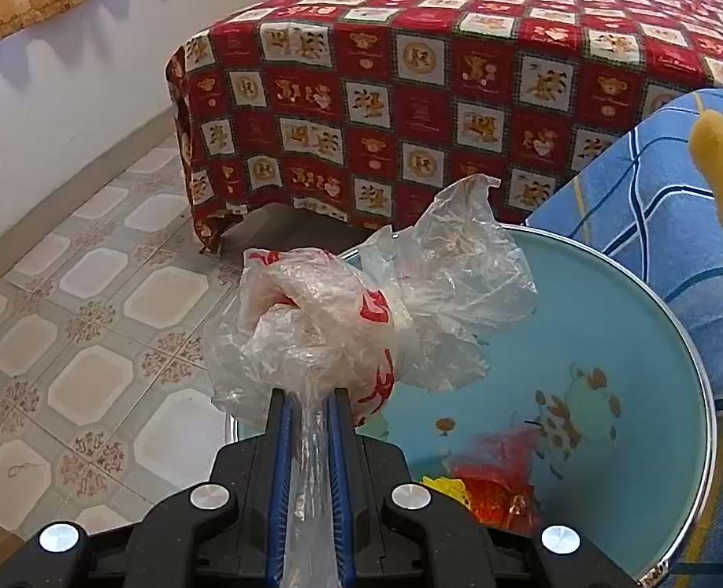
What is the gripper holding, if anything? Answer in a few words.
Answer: a clear plastic bag
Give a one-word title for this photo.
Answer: Tidying
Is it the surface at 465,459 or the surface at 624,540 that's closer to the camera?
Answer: surface at 624,540
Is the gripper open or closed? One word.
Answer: Closed
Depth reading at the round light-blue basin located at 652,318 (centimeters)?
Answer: 21.7
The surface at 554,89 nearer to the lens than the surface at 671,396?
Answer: no
